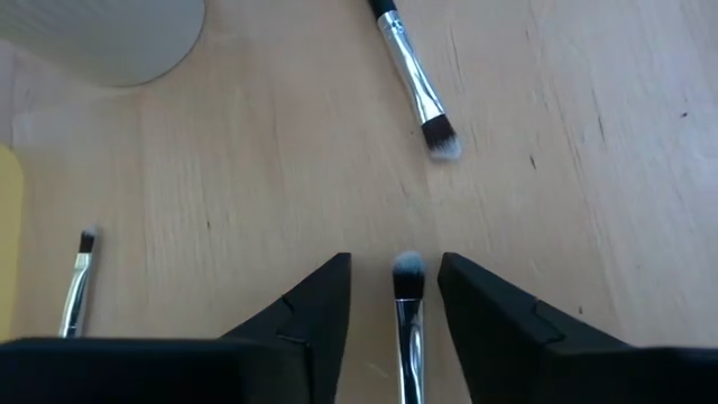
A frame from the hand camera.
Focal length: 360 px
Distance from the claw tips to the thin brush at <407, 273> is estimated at 20 mm.
